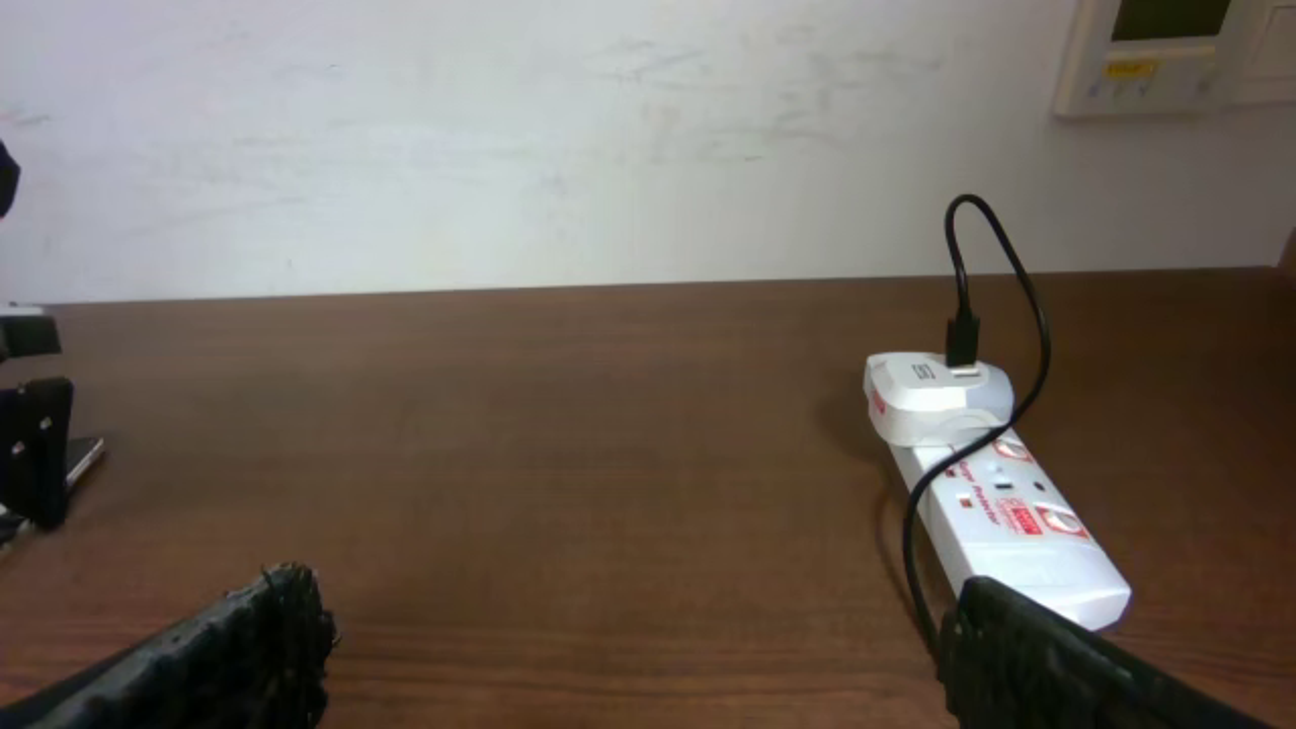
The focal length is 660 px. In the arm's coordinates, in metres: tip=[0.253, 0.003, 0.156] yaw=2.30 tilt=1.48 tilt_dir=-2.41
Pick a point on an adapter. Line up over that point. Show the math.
Adapter: pixel (938, 385)
Going straight down, the gripper lands: below the image
Gap right in the image: about 0.147 m
Gap up in the image: about 0.227 m
Image right, in the arm's axes = (cos(yaw), sin(yaw)) = (cos(2.30), sin(2.30)) = (-0.666, 0.746)
Image up, in the arm's axes = (-sin(yaw), cos(yaw)) = (-0.746, -0.666)
Move = gap right * image right + gap up * image up = 0.147 * (-0.666, 0.746) + 0.227 * (-0.746, -0.666) = (-0.267, -0.042) m
New position = tip + move = (0.253, 0.003) + (-0.267, -0.042) = (-0.014, -0.039) m
Distance to move = sqrt((-0.267)^2 + (-0.042)^2) = 0.270 m
Lined up already (within 0.02 m)? 0.270 >= 0.02, so no
